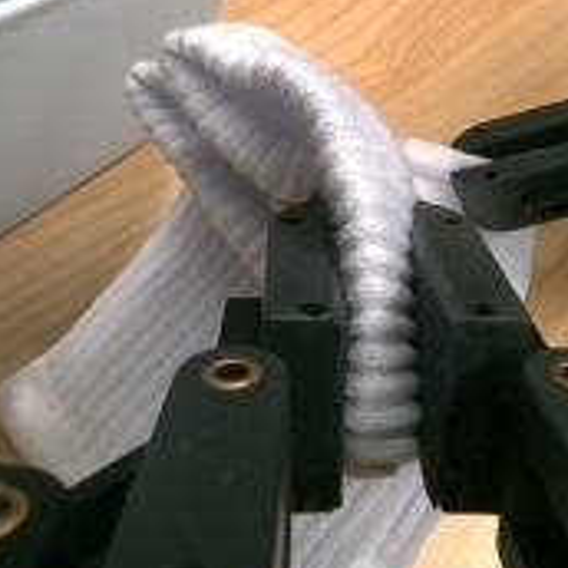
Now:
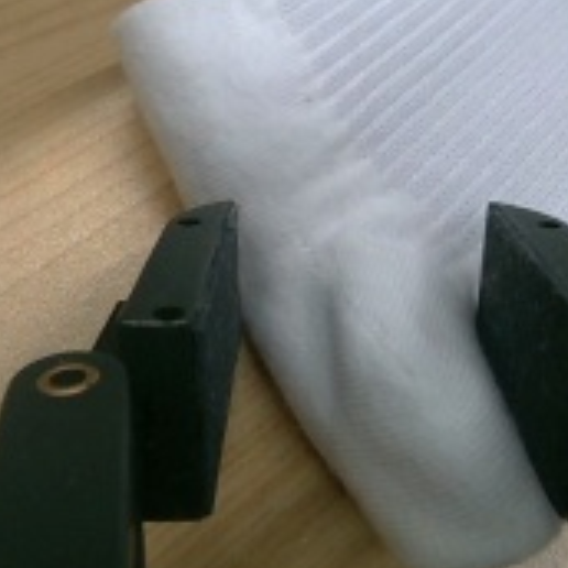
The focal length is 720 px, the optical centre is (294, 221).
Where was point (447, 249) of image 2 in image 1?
hidden
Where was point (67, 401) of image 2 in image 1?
on the gripper
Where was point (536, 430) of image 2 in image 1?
on the gripper
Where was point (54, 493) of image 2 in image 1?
on the gripper
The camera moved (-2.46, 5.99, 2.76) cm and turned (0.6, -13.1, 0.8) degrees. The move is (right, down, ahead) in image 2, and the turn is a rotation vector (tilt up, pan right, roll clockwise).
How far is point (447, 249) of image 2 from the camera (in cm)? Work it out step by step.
Same point in image 1: hidden, so can't triangulate
Estimated depth ≈ 15.6 cm
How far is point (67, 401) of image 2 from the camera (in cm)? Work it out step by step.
Same point in image 1: it moves with the camera, so can't triangulate
Estimated depth ≈ 6.8 cm
